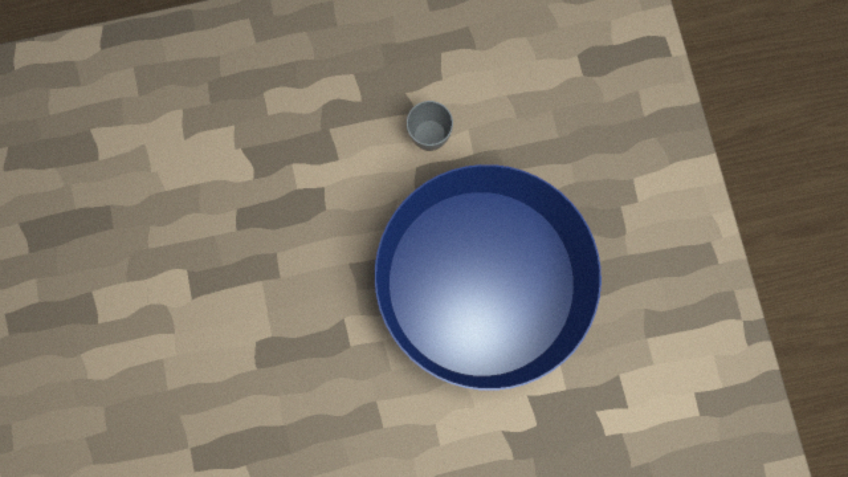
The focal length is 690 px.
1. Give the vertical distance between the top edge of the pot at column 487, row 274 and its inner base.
3.6 inches.
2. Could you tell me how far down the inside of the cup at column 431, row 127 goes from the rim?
1.8 inches.
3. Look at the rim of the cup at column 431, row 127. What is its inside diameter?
1.9 inches.
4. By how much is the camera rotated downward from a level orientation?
82 degrees.
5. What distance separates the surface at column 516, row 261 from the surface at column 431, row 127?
7.4 inches.
